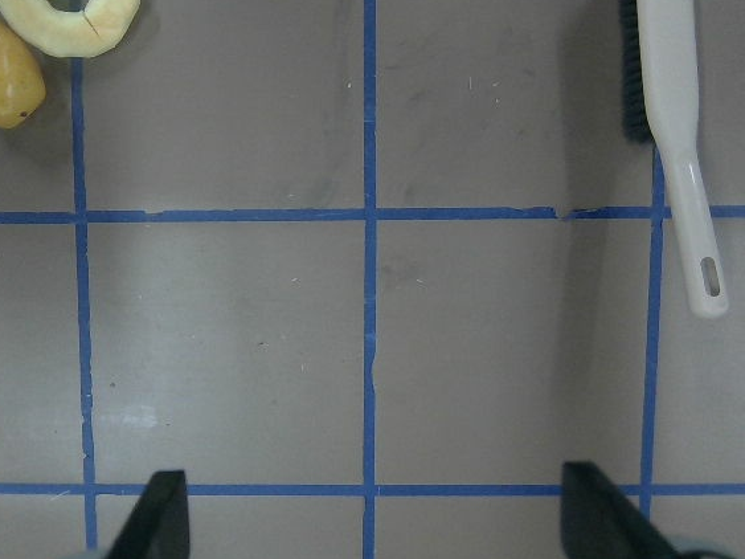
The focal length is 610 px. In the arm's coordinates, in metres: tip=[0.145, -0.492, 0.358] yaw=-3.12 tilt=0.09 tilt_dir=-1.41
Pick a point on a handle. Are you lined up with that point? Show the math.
Handle: pixel (684, 184)
Where the gripper would land: (348, 321)
Offset right in the picture ≈ 0.245 m
Offset up in the picture ≈ 0.102 m
Picture right, in the arm's axes = (cos(yaw), sin(yaw)) = (cos(-3.12), sin(-3.12)) = (-1.000, -0.022)
Picture up, in the arm's axes = (-sin(yaw), cos(yaw)) = (0.022, -1.000)
Move = offset right × picture right + offset up × picture up = 0.245 × (-1.000, -0.022) + 0.102 × (0.022, -1.000) = (-0.243, -0.107) m
Goal = tip + move = (0.145, -0.492) + (-0.243, -0.107) = (-0.098, -0.599) m
Length of the move = √((-0.243)² + (-0.107)²) = 0.266 m
Lined up (within 0.02 m)? 0.266 ≥ 0.02, so no
